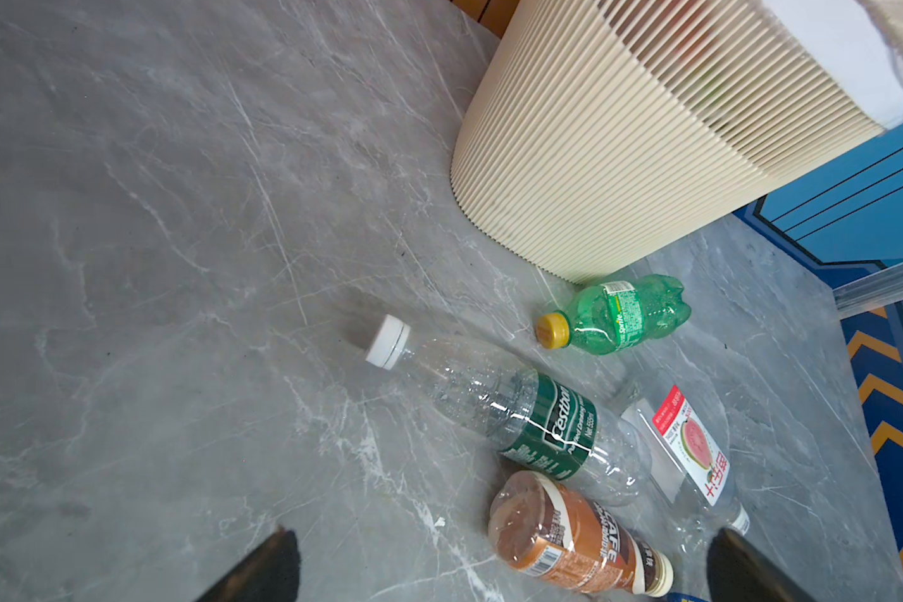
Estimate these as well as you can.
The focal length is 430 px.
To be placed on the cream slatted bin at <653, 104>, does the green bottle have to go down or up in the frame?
up
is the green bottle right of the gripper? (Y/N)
Y
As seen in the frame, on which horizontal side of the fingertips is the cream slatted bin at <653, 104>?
right
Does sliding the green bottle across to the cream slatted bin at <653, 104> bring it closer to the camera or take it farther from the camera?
closer
